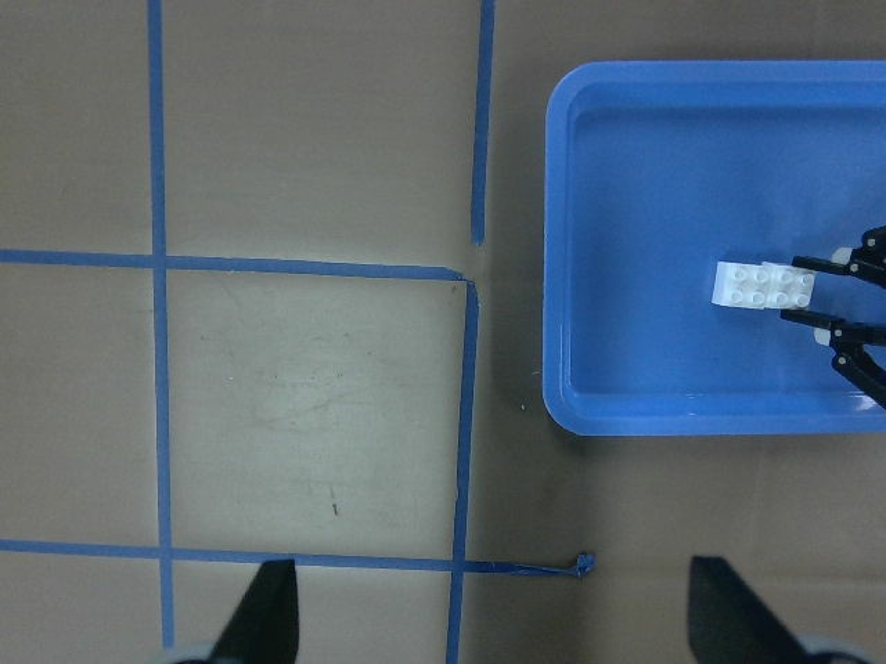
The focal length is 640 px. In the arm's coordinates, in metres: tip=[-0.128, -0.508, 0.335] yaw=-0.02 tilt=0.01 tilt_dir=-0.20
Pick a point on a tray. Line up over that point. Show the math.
Tray: pixel (687, 166)
Where the gripper would land: (462, 357)
Error right in the picture ≈ 0.169 m
Error up in the picture ≈ 0.142 m
Picture right, in the arm's axes = (cos(yaw), sin(yaw)) = (cos(-0.02), sin(-0.02)) = (1.000, -0.020)
Picture up, in the arm's axes = (-sin(yaw), cos(yaw)) = (0.020, 1.000)
Move = error right × picture right + error up × picture up = 0.169 × (1.000, -0.020) + 0.142 × (0.020, 1.000) = (0.172, 0.139) m
New position = tip + move = (-0.128, -0.508) + (0.172, 0.139) = (0.044, -0.369) m
Distance to move = √(0.172² + 0.139²) = 0.221 m
Lined up before moving (within 0.02 m)? 0.221 ≥ 0.02, so no
